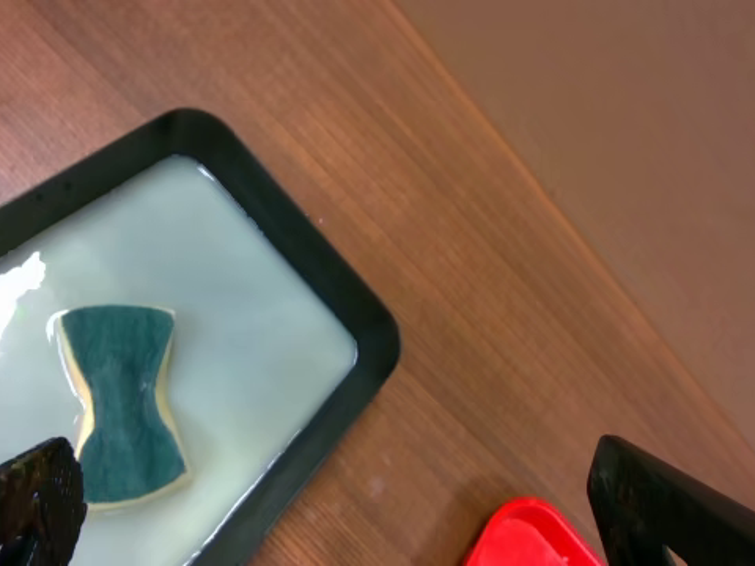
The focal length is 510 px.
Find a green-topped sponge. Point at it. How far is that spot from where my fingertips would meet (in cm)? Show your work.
Where the fingertips would meet: pixel (330, 465), depth: about 9.5 cm
Green-topped sponge: pixel (112, 337), depth: about 23.3 cm
Ahead = object depth - fingertip depth = 23.3 - 9.5 = 13.8 cm
Right of the fingertips: about -10.1 cm
Down from the fingertips: about -1.0 cm
Straight-line distance = sqrt(ahead^2 + right^2 + down^2) = sqrt(13.8^2 + (-10.1)^2 + (-1.0)^2) = 17.1 cm
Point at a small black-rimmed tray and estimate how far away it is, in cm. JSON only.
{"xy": [162, 227], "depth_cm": 29.0}
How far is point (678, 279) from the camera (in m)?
0.440
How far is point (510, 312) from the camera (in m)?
0.404
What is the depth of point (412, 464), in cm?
32.4
